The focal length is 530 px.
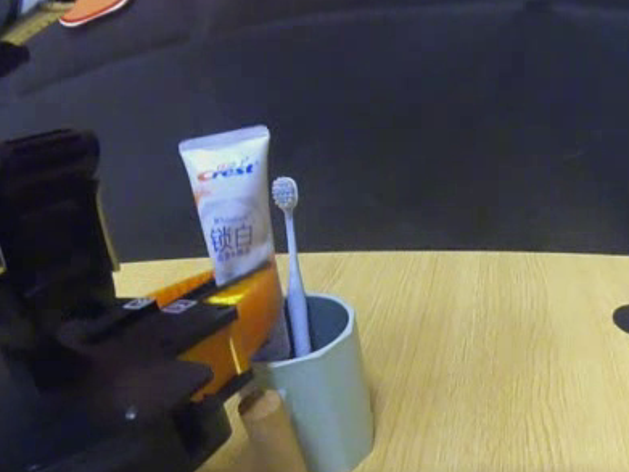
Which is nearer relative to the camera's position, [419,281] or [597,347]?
[597,347]

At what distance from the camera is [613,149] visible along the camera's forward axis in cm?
43.2

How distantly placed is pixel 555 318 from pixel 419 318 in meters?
0.122

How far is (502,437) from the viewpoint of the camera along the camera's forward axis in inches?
11.30

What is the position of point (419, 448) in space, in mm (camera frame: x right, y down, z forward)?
(64, 149, 294)

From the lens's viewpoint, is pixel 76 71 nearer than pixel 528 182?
No

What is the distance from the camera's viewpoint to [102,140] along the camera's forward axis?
0.614 meters

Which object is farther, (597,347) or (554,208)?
(554,208)

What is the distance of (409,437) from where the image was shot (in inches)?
12.02

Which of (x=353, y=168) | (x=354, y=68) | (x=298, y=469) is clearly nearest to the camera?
(x=298, y=469)

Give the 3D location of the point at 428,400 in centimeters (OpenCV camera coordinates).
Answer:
(7.9, 12.9, 33.8)

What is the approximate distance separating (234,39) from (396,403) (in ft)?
1.371

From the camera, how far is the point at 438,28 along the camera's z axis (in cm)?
42.7

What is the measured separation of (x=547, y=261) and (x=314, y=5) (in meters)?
0.379

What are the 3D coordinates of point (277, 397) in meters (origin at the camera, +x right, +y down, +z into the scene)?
(-0.019, 0.084, 0.231)

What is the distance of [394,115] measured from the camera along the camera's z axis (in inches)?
19.36

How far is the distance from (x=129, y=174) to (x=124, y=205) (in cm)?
5.6

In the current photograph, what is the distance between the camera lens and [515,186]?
49.4 centimetres

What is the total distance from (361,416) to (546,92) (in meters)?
0.359

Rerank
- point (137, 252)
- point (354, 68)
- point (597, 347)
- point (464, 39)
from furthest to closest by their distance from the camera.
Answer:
point (137, 252)
point (354, 68)
point (464, 39)
point (597, 347)

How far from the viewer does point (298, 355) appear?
12.29 inches

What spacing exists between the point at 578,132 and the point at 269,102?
30.2 centimetres

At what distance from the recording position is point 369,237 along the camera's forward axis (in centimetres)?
58.5
